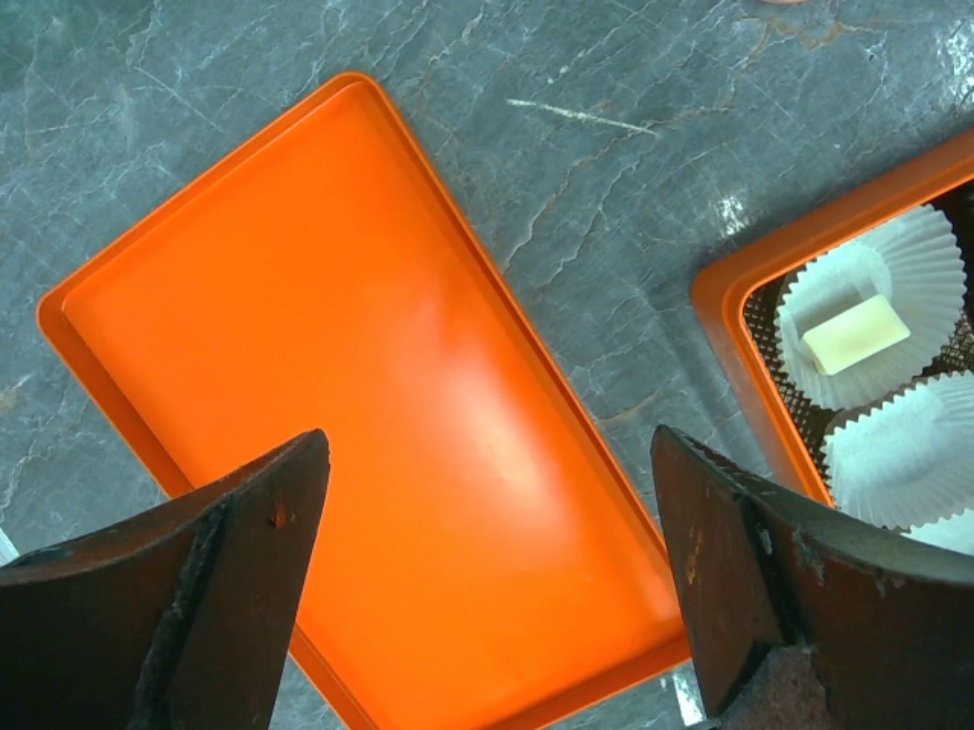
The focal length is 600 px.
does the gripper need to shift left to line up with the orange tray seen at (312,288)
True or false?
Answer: true
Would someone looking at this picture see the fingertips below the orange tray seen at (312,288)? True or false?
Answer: true
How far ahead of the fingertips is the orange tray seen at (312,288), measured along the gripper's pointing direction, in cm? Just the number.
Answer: 12.9
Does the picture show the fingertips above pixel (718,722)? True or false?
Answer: true
